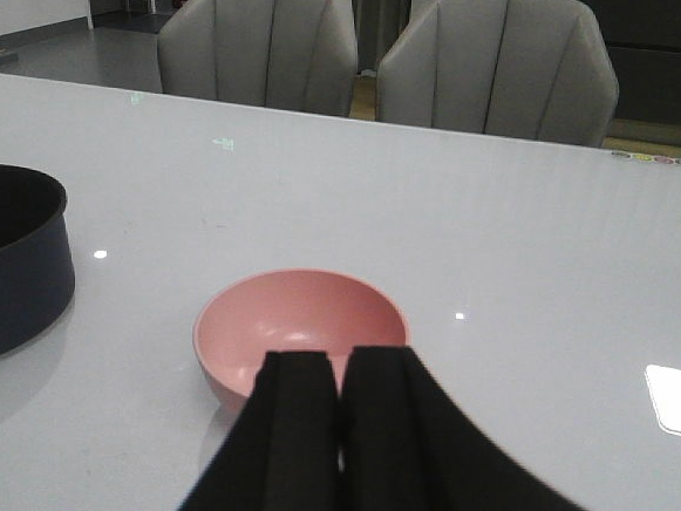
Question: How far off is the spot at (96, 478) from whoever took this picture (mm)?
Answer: 330

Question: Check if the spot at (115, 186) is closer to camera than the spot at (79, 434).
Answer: No.

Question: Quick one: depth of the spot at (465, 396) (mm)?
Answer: 403

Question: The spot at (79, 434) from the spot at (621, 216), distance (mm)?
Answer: 584

